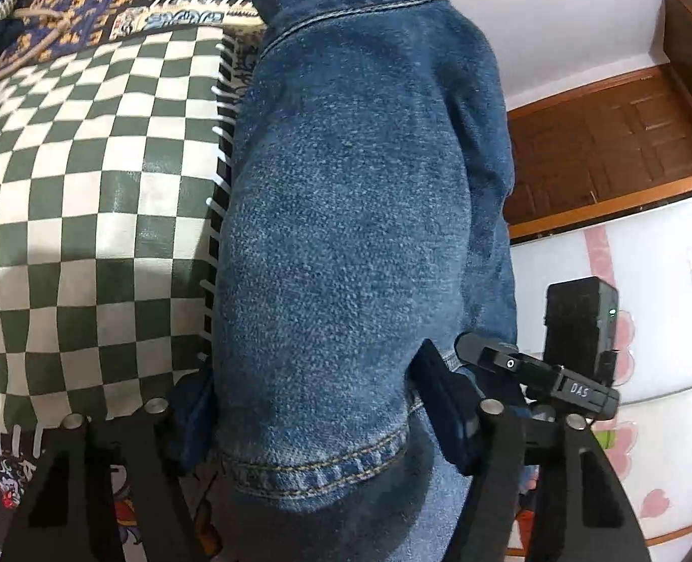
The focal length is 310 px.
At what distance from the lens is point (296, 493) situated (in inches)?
3.02

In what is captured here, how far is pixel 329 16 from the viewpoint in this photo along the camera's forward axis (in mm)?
80

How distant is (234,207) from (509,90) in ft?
7.15

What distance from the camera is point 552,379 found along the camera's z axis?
16.6cm

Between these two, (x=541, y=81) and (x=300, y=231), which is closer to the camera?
(x=300, y=231)

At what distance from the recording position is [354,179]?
3.36 inches

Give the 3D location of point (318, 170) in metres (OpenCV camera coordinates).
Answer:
(-0.007, -0.031, 0.083)

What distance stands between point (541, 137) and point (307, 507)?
2.09 m

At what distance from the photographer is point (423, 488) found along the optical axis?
10.0cm

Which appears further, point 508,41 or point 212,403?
point 508,41

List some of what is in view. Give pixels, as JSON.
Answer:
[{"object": "patchwork bedspread", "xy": [71, 182]}]

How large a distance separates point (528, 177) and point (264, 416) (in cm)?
198.6

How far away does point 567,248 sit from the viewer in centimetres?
96.7

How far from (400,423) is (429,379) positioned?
0.02m

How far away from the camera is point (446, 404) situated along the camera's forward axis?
8.4 cm

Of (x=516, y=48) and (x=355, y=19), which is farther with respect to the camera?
(x=516, y=48)

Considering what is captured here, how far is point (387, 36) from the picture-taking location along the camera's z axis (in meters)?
0.08

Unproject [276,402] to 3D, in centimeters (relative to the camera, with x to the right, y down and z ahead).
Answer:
(-1.9, 3.4, 8.0)
